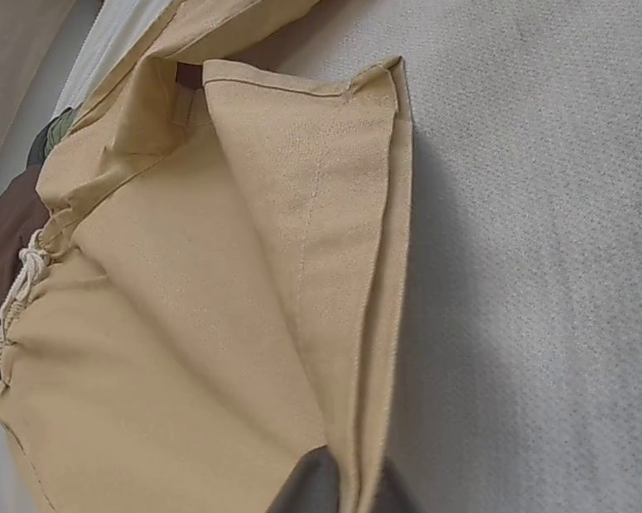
From this vantage point, how far off is the spot at (121, 177)? Tell me briefly.
The camera is 27.5 centimeters from the spot at (121, 177).
How far is the spot at (150, 113) from me, looking through this camera? Tell me briefly.
Maybe 22.9 centimeters.
Please tell me the depth of the spot at (506, 56) as seen from the camera. Tell me briefly.
The camera is 12.3 centimeters from the spot at (506, 56).
Distance of the spot at (267, 176) from the lens? Tell me briefly.
Estimated at 14.3 centimeters.
Figure out whether the spot at (429, 237) or the spot at (614, 246) is nearer the camera. Tell me briefly.
Closer: the spot at (614, 246)
Give the depth of the spot at (284, 385) relative to the camera. Tell me briefly.
13.8 centimeters, roughly.
how far away is the spot at (614, 246) from the spot at (150, 113)
Tell me briefly.
23.2 centimeters or so.
So how far is the spot at (121, 177) from the spot at (429, 237)? Tell me briefly.
Looks like 22.9 centimeters.
